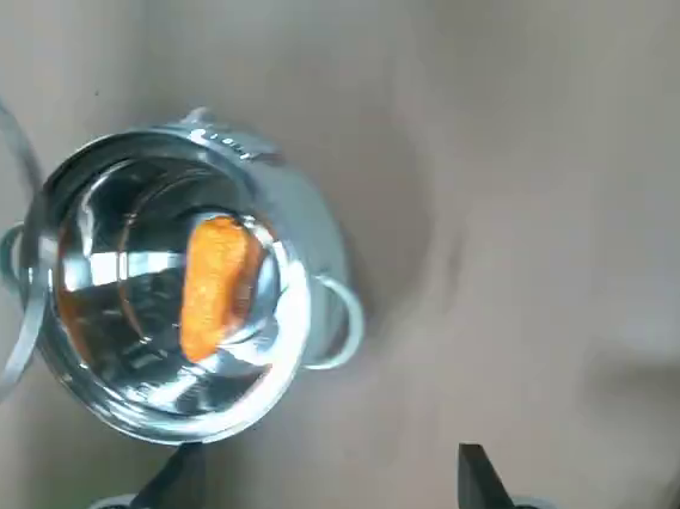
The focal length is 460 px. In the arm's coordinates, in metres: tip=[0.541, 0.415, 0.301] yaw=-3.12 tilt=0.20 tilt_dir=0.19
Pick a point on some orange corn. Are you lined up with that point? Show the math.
Orange corn: pixel (224, 251)
Going straight down, the gripper lands at: (412, 299)
Offset right in the picture ≈ -0.156 m
Offset up in the picture ≈ 0.051 m
Picture right, in the arm's axes = (cos(yaw), sin(yaw)) = (cos(-3.12), sin(-3.12)) = (-1.000, -0.022)
Picture up, in the arm's axes = (-sin(yaw), cos(yaw)) = (0.022, -1.000)
Move = offset right * picture right + offset up * picture up = -0.156 * (-1.000, -0.022) + 0.051 * (0.022, -1.000) = (0.157, -0.048) m
Target = tip + move = (0.541, 0.415) + (0.157, -0.048) = (0.698, 0.367) m
Distance to move = sqrt(0.157^2 + (-0.048)^2) = 0.164 m
Lined up (within 0.02 m)? 0.164 >= 0.02, so no
